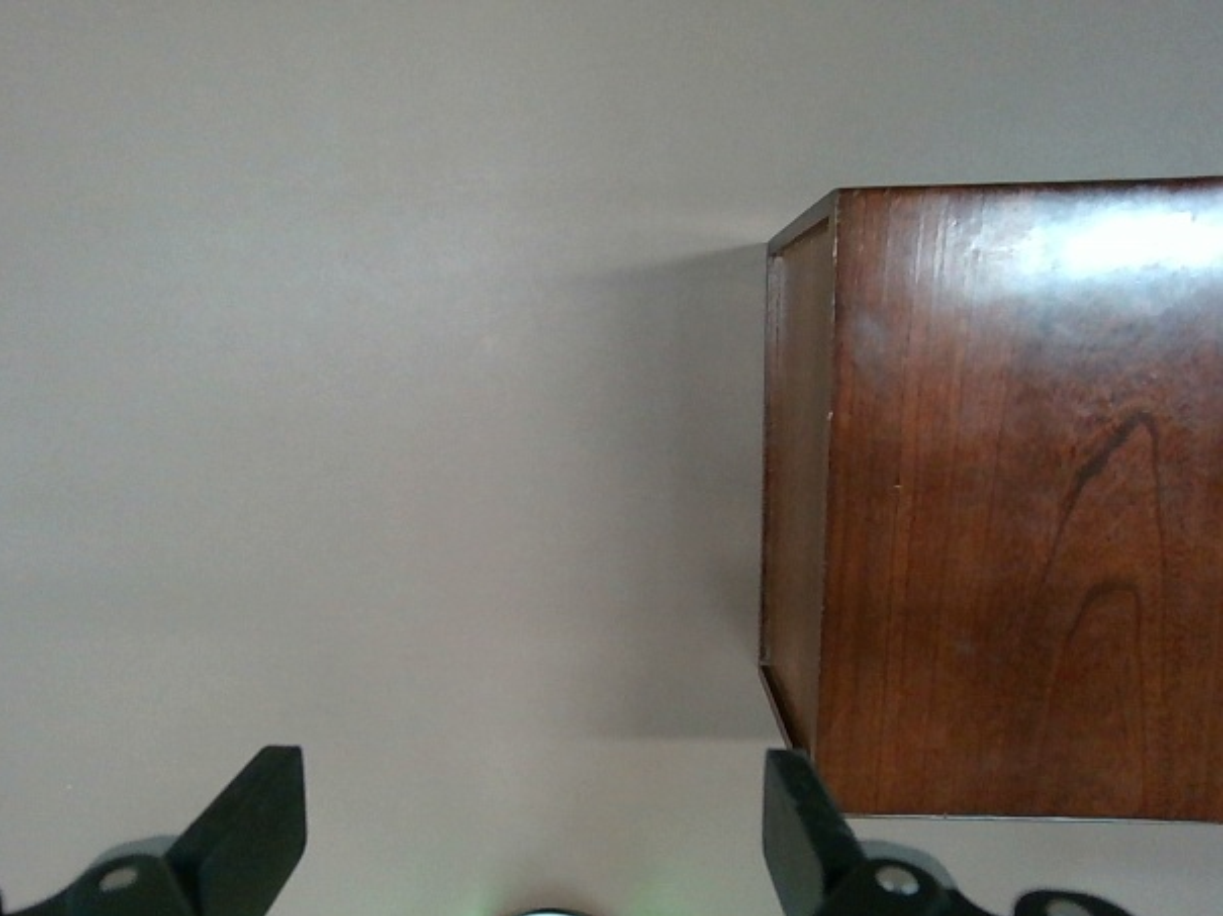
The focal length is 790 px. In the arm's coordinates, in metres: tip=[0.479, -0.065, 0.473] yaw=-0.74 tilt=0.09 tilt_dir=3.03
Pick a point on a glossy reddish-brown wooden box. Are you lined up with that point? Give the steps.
Glossy reddish-brown wooden box: at (991, 587)
Where the gripper would land: (615, 486)
Error right in the picture ≈ 0.208 m
Error up in the picture ≈ -0.029 m
Picture right, in the arm's axes = (cos(yaw), sin(yaw)) = (cos(-0.74), sin(-0.74)) = (0.738, -0.674)
Picture up, in the arm's axes = (-sin(yaw), cos(yaw)) = (0.674, 0.738)
Move = error right · picture right + error up · picture up = 0.208 · (0.738, -0.674) + (-0.029) · (0.674, 0.738) = (0.134, -0.162) m
New position = tip + move = (0.479, -0.065) + (0.134, -0.162) = (0.613, -0.227) m
Length of the move = √(0.134² + (-0.162)²) = 0.210 m
Lined up (within 0.02 m)? 0.210 ≥ 0.02, so no
